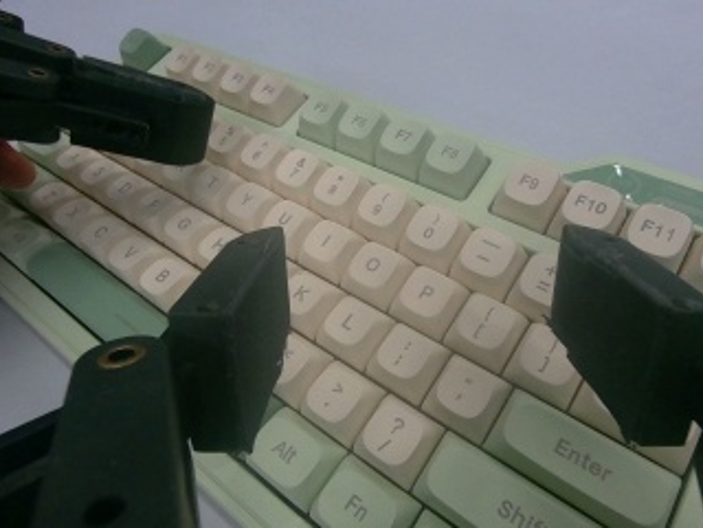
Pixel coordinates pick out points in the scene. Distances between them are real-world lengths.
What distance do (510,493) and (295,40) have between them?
0.27m

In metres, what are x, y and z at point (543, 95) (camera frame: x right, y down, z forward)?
(0.090, -0.079, 0.217)

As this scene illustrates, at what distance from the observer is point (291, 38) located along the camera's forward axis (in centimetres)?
28.9

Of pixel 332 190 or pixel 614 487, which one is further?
pixel 332 190

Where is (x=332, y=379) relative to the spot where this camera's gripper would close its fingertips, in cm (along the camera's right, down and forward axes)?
(-2.2, 2.5, 1.9)

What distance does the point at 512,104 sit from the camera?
21.8 centimetres

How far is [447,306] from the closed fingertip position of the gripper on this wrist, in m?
0.02

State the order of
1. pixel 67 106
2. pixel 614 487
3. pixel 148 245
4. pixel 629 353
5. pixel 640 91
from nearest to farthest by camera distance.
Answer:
pixel 629 353, pixel 614 487, pixel 67 106, pixel 148 245, pixel 640 91

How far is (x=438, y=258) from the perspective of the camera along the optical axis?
0.14m

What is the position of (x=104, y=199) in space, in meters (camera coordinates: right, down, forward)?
(-0.096, -0.025, 0.194)

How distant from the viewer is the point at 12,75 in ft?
0.45

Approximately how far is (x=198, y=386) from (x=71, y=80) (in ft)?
0.42

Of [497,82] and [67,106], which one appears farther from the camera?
[497,82]

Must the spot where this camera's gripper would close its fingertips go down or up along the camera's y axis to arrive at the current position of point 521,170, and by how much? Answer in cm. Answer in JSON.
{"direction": "up", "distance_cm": 3.5}

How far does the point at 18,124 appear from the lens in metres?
0.14

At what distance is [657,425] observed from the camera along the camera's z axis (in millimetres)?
67

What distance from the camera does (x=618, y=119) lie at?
0.653 ft

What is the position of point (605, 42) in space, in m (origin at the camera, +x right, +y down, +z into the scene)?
(0.126, -0.110, 0.227)

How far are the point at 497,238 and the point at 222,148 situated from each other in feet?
0.36

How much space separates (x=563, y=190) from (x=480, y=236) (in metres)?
0.03

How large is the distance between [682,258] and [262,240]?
109 millimetres

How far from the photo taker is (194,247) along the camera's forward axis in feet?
0.55

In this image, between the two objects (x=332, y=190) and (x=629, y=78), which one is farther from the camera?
(x=629, y=78)

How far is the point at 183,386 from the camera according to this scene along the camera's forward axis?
0.07 meters

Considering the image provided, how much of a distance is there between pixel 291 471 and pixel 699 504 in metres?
0.09

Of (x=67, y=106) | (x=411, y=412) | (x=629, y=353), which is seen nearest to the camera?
(x=629, y=353)

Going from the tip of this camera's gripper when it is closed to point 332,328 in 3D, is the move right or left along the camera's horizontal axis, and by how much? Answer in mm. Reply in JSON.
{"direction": "left", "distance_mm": 23}
